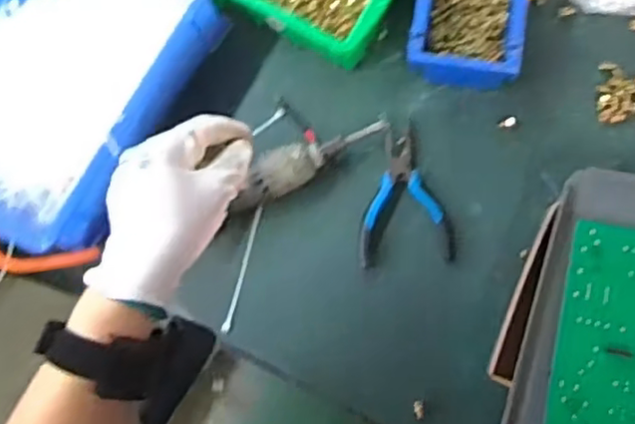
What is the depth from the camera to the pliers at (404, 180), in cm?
62.0
